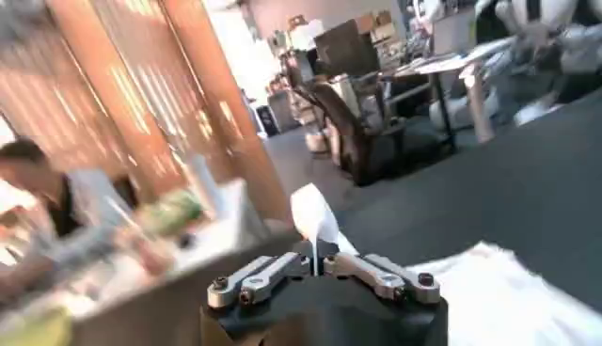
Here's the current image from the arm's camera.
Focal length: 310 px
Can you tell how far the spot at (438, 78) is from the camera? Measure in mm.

approximately 2417 millimetres

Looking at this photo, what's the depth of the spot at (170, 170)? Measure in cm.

approximately 216 centimetres

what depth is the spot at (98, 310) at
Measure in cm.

approximately 69 centimetres

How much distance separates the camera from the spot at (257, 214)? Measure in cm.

approximately 130 centimetres

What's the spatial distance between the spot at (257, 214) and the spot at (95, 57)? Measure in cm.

approximately 160 centimetres

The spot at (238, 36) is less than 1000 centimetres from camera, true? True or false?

true

